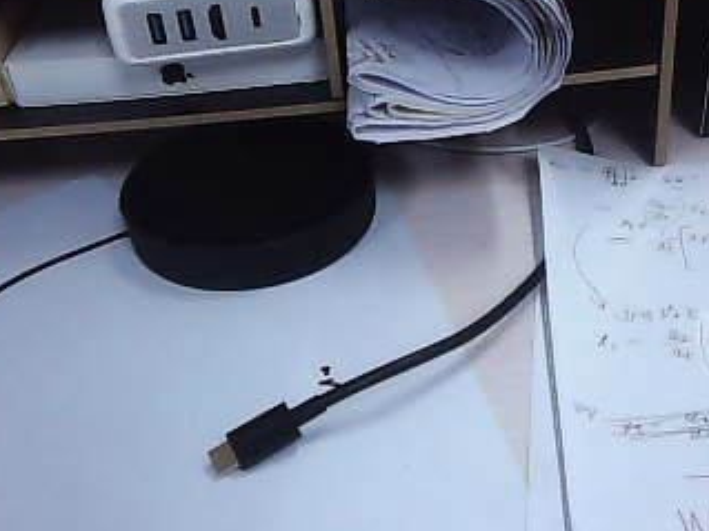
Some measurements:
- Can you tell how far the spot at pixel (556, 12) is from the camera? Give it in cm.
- 32.4 centimetres
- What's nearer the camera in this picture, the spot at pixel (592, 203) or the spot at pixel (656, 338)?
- the spot at pixel (656, 338)
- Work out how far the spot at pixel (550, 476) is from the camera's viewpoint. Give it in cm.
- 28.4 centimetres
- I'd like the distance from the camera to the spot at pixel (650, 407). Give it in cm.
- 30.0 centimetres
